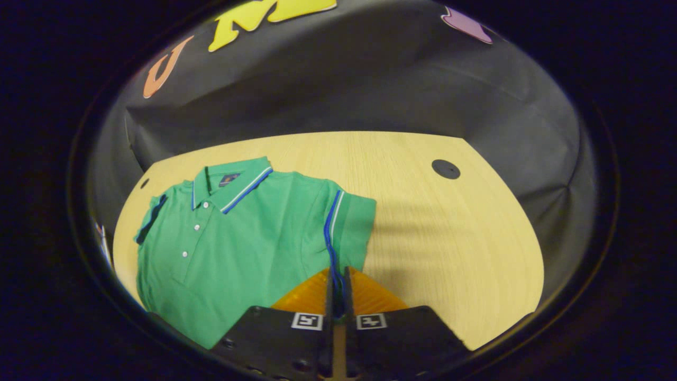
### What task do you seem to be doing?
I seem to be handling a polo shirt on a table, perhaps to fold it or lay it flat.

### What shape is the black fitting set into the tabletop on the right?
Round, like a disc

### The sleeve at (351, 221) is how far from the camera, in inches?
About 7.1 inches

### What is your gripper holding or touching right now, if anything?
My gripper seems to be pinching or touching the blue-trimmed edge of the green shirt's sleeve.

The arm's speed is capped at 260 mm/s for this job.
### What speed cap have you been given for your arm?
My arm's speed is capped at 260 mm/s.

